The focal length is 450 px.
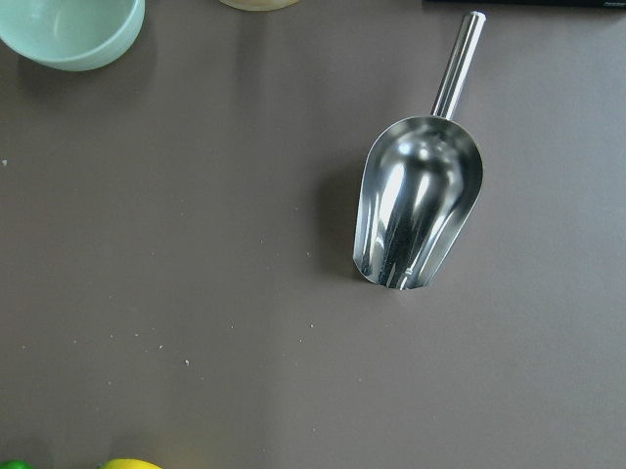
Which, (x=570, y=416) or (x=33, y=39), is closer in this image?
(x=570, y=416)

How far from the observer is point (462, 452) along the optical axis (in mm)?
379

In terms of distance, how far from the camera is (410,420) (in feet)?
1.26

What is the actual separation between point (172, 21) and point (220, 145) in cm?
13.6

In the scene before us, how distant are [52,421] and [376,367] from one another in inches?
11.18

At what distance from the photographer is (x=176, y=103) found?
1.404 ft

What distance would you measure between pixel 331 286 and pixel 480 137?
0.20m

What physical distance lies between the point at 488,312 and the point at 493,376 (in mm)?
55

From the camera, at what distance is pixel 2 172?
42.2 cm

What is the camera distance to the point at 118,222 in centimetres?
41.3

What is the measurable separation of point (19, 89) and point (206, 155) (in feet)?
0.64

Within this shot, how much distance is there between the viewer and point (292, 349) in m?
0.39

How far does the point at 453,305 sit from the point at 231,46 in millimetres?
318

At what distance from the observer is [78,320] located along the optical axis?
0.40 m

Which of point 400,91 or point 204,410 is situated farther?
point 400,91

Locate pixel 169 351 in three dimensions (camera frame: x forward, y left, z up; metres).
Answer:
(0.396, 0.127, -0.104)

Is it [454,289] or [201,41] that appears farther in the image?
[201,41]

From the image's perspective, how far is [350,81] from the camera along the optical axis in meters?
0.43

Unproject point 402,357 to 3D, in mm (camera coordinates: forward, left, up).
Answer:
(391, -76, -108)

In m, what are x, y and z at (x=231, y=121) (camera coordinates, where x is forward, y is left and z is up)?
(0.424, 0.078, 0.105)

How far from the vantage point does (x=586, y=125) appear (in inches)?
16.38
